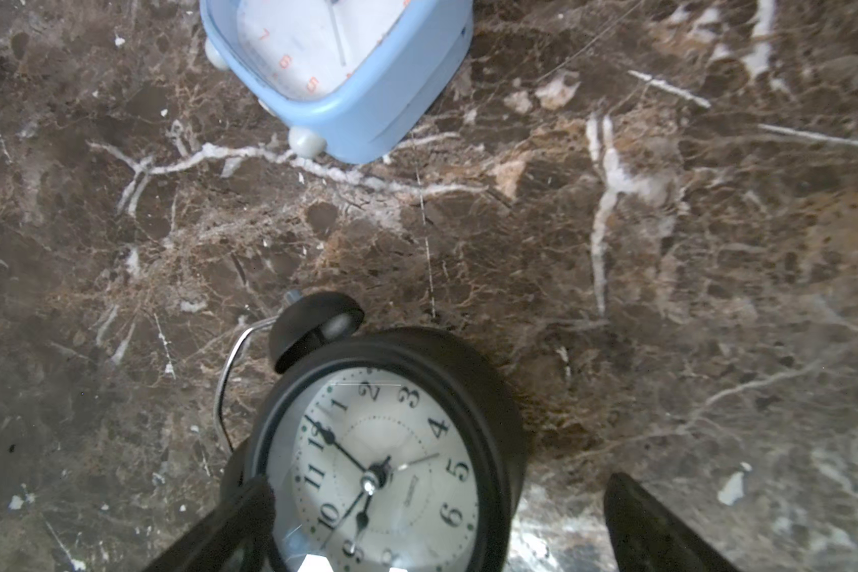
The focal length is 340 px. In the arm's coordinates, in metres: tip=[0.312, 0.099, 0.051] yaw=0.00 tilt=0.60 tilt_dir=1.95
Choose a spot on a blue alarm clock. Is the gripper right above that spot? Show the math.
Blue alarm clock: pixel (346, 66)
Spot straight below the gripper: (442, 488)
Offset right in the picture: about -0.036 m
Offset up in the picture: about 0.130 m
Picture right, in the arm's axes = (cos(yaw), sin(yaw)) = (cos(0.00), sin(0.00)) = (1.000, 0.000)
Picture up, in the arm's axes = (-sin(yaw), cos(yaw)) = (0.000, 1.000)
Move = offset right * picture right + offset up * picture up = -0.036 * (1.000, 0.000) + 0.130 * (0.000, 1.000) = (-0.036, 0.130) m
Goal = tip + move = (0.312, 0.099) + (-0.036, 0.130) = (0.276, 0.229) m
Distance to move = sqrt((-0.036)^2 + 0.130^2) = 0.135 m
Lined up (within 0.02 m)? 0.135 >= 0.02, so no
